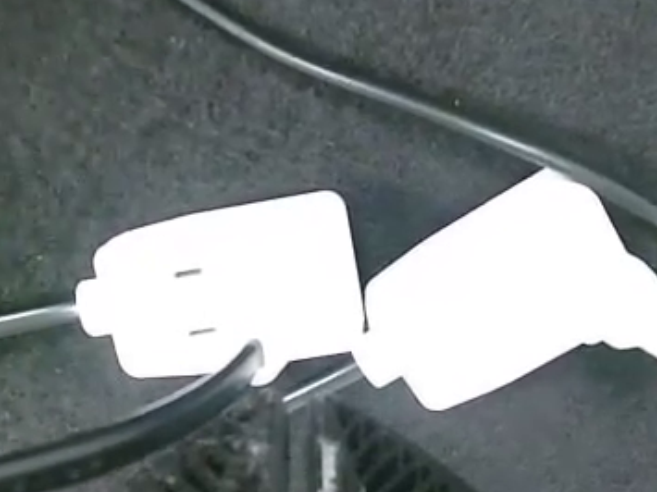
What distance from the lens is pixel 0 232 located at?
0.580ft

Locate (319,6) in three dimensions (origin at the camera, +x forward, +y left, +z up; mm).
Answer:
(161, 2, 44)

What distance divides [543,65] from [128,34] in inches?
3.10

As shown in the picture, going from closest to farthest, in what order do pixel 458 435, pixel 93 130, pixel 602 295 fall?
pixel 602 295, pixel 93 130, pixel 458 435

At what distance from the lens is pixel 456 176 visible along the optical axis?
0.559 feet

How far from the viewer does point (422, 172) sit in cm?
17.0

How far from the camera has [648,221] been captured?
0.162 metres

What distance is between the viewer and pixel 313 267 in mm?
161

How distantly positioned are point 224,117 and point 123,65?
0.021 metres

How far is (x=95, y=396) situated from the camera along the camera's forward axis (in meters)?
0.189

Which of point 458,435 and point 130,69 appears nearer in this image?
point 130,69

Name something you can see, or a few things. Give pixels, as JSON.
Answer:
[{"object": "black cable", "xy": [37, 472]}]

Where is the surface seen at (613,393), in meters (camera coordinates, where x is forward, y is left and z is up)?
(0.186, -0.064, -0.033)

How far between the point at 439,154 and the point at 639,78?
0.040 metres

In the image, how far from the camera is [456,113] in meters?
0.165

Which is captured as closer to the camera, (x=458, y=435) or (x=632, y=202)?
(x=632, y=202)

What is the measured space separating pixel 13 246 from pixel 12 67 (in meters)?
0.037

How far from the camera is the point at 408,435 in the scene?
0.626 feet
